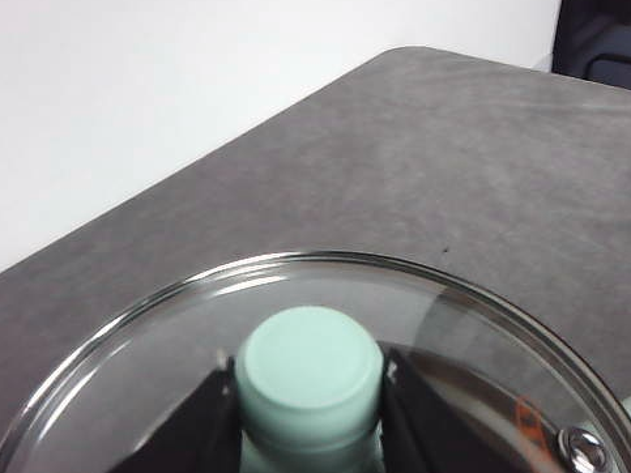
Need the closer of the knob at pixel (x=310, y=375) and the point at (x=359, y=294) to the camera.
the knob at pixel (x=310, y=375)
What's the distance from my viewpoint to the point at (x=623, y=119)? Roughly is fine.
around 639 millimeters
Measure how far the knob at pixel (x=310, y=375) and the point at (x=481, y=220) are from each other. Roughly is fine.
around 436 millimeters
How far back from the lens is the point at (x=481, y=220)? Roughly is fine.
around 518 millimeters
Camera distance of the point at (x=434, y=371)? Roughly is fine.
around 175 millimeters
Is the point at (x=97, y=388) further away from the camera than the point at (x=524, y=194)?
no
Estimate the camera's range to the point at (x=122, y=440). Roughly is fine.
around 163 millimeters
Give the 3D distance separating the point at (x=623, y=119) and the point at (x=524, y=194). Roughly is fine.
around 188 millimeters
